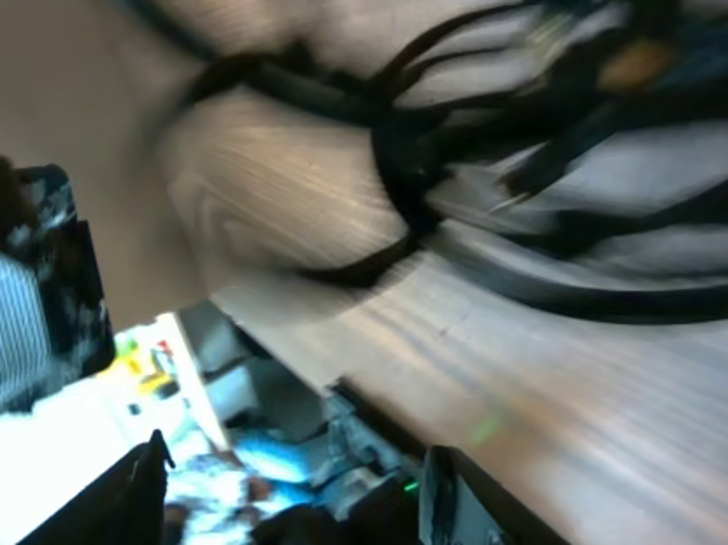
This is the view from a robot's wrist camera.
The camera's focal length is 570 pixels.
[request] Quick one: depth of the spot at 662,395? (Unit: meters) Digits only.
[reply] 0.261
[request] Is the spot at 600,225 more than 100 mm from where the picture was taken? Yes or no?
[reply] Yes.
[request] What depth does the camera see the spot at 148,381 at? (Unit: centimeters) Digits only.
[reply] 236.3
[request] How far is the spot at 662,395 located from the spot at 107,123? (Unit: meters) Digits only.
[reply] 0.711
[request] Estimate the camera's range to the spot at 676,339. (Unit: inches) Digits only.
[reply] 9.5
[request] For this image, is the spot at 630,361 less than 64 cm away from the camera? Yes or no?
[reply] Yes.
